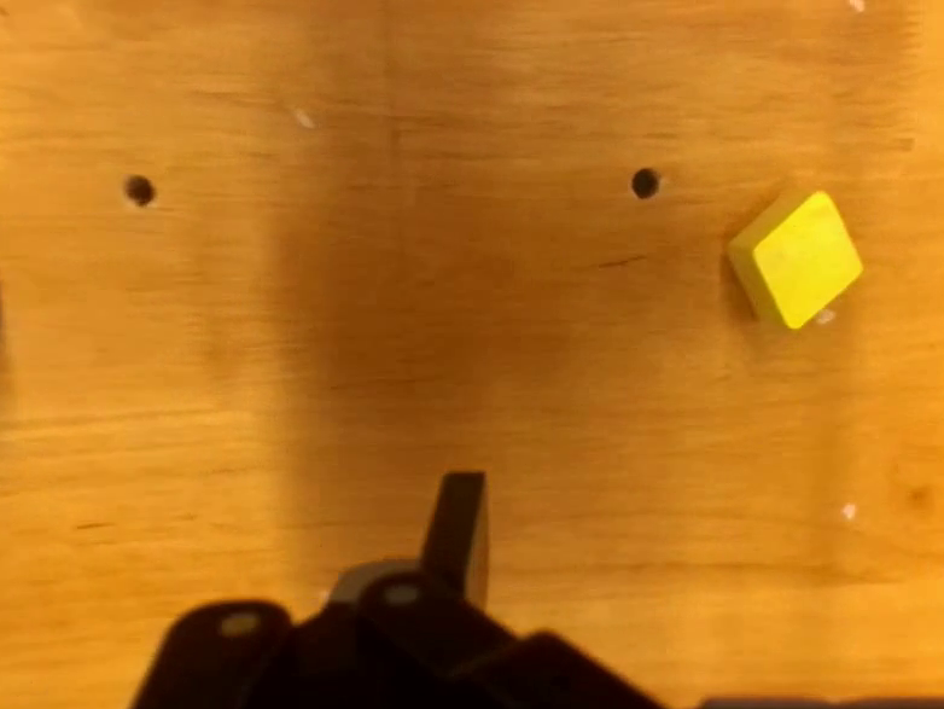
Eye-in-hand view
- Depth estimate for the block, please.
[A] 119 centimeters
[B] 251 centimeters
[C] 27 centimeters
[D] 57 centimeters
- C
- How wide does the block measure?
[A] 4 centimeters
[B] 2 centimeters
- A
